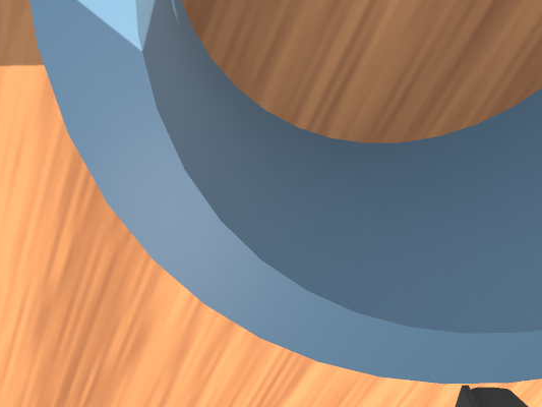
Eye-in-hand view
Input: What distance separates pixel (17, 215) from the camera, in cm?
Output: 11.1
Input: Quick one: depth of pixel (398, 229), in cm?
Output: 8.7
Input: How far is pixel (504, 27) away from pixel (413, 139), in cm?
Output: 2.3
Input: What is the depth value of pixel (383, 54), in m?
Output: 0.102
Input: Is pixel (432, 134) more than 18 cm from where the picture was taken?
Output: no
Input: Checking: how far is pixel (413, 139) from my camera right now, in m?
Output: 0.111
